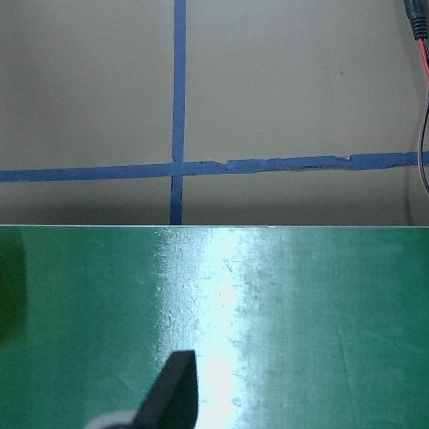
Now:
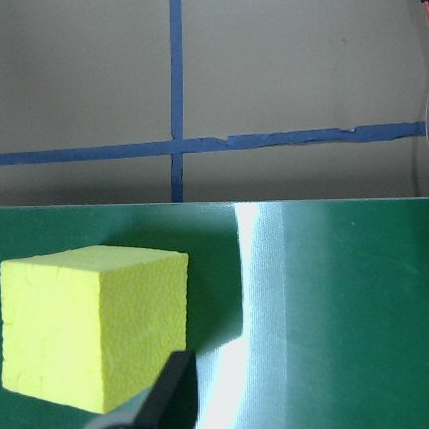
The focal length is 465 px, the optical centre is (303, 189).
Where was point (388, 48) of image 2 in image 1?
[383, 82]
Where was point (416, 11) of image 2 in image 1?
[410, 47]
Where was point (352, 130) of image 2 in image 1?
[347, 158]
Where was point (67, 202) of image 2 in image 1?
[66, 220]
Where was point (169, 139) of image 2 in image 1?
[169, 161]
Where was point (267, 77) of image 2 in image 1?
[267, 105]
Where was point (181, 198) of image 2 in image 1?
[180, 221]
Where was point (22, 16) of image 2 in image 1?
[28, 38]
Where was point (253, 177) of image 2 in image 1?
[251, 200]
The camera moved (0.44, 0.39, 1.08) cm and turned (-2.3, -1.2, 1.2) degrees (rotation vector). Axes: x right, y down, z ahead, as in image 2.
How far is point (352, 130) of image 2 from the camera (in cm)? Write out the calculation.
Same point in image 1: (347, 158)
Lens distortion: small
Corrected for the turn = (347, 158) rotated by (2.3, 1.2, -1.2) degrees = (356, 138)
Parallax in y = 138 - 130 = 8 px, too small to triangulate
Estimated depth: about 28.5 cm
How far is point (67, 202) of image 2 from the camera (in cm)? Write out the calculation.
Same point in image 1: (66, 220)
Lens distortion: small
Corrected for the turn = (66, 220) rotated by (2.3, 1.2, -1.2) degrees = (79, 206)
Parallax in x = 79 - 67 = 12 px
Pixels from centre = 79 - 303 = -224 px
Depth = (focal length * move right - pixels from centre * move ahead) / parallax = (465 * 0.44 - (-224) * 1.08) / 12 = (204.6 - (-241.92)) / 12 = 446.52 / 12 = 37.2 cm
